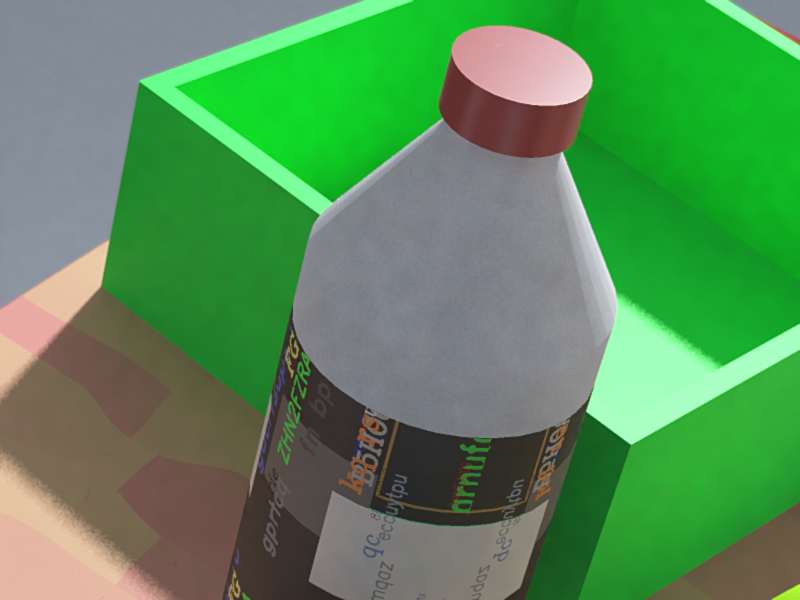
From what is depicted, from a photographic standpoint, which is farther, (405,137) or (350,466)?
(405,137)

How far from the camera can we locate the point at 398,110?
0.84m

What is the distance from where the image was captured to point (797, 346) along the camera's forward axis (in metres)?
0.71

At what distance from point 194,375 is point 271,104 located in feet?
0.27

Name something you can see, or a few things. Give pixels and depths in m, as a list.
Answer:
- bottle (437,352): 0.582 m

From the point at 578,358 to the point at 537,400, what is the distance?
0.01 meters

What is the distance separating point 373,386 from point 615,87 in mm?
317

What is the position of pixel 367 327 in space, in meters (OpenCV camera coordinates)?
(-0.007, 0.006, 0.586)

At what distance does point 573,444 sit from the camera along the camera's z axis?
622 millimetres

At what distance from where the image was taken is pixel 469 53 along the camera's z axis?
57.8 cm

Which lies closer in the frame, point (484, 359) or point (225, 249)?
point (484, 359)

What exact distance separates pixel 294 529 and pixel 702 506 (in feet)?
0.47

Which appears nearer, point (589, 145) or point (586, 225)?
point (586, 225)

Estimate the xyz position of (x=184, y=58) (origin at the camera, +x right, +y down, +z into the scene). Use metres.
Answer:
(-0.208, -0.233, 2.691)

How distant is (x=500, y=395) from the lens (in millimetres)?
588

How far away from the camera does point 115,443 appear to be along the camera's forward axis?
734 mm

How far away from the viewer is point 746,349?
82.5 centimetres

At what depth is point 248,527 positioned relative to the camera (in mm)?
643
